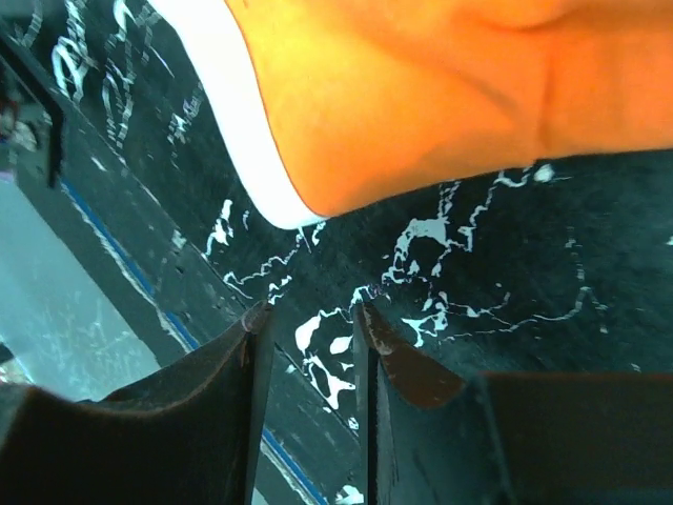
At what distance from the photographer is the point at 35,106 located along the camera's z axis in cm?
28.1

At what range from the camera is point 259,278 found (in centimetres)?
21.6

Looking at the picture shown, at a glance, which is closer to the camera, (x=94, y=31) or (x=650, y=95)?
(x=650, y=95)

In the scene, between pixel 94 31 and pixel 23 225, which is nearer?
pixel 94 31

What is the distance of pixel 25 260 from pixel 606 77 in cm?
48.5

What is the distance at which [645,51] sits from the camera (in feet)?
0.292

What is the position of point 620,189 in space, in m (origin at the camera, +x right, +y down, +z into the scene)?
(0.071, -0.016, 0.113)

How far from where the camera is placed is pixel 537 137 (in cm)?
10.4

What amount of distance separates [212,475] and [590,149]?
0.103 meters

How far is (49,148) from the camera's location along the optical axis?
0.958 feet

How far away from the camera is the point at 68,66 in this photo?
250 mm

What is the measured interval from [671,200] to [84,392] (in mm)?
527

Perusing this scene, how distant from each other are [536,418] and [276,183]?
11.6 centimetres

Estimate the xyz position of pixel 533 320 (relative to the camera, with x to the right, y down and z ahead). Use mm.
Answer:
(61, 21, 140)

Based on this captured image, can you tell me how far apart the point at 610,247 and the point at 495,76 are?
57 millimetres

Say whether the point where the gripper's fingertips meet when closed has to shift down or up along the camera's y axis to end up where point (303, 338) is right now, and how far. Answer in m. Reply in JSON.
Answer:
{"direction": "down", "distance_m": 0.021}

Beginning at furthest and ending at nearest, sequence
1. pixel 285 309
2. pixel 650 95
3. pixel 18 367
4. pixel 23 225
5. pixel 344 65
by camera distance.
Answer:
1. pixel 18 367
2. pixel 23 225
3. pixel 285 309
4. pixel 344 65
5. pixel 650 95

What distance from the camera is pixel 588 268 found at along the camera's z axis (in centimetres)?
12.5

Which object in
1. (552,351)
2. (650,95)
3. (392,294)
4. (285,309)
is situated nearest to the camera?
(650,95)

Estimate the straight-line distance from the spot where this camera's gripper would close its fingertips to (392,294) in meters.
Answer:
0.036

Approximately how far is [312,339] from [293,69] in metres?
0.123

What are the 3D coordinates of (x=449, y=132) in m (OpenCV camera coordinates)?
(0.027, -0.029, 0.109)

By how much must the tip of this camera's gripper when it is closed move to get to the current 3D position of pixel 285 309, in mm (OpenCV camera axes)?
(-15, 7, 62)

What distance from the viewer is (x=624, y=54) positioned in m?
0.091

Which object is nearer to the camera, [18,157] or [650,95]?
[650,95]

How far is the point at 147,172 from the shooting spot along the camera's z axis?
0.239 metres

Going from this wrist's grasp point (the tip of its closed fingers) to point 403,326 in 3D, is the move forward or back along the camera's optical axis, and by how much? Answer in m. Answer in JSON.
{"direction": "forward", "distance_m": 0.023}
